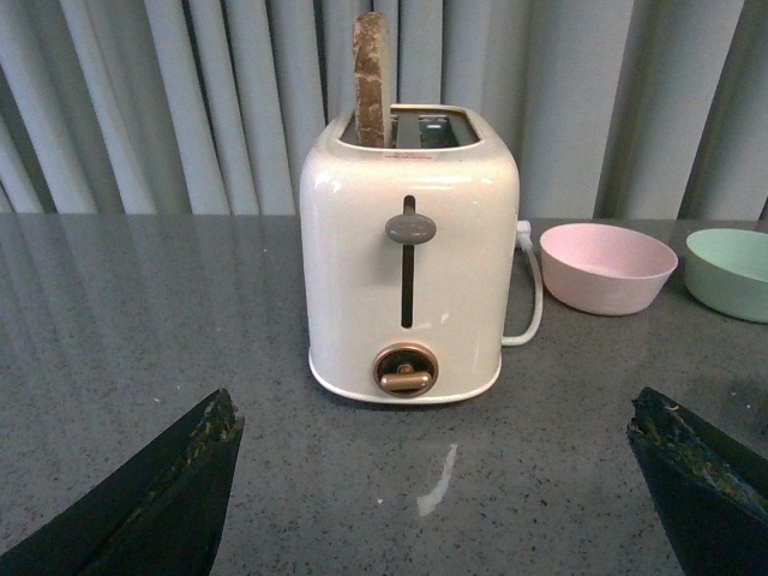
[INFO] the toaster depth (from camera): 233 millimeters
[INFO] the pink bowl at (x=606, y=282) depth (from camera): 394 millimeters
[INFO] the green bowl at (x=742, y=285) depth (from camera): 399 millimeters
[INFO] the pink bowl at (x=606, y=282) lateral offset: 175 millimeters right
